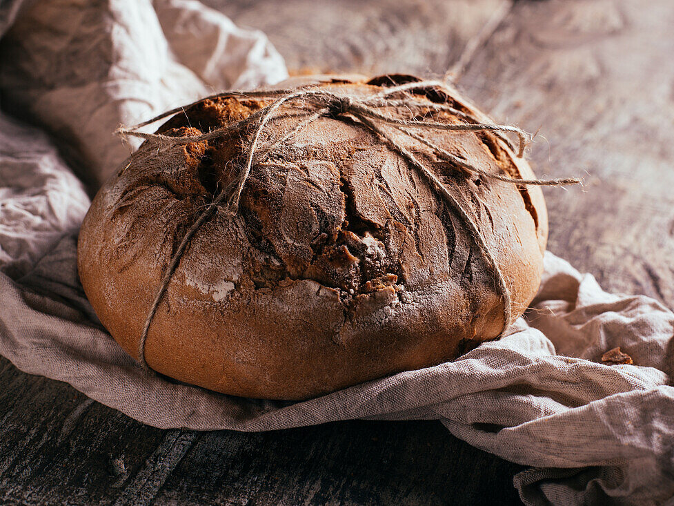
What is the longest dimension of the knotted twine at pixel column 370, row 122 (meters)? It's about 0.225 meters long.
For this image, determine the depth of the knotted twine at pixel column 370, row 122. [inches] 16.1 inches or so.
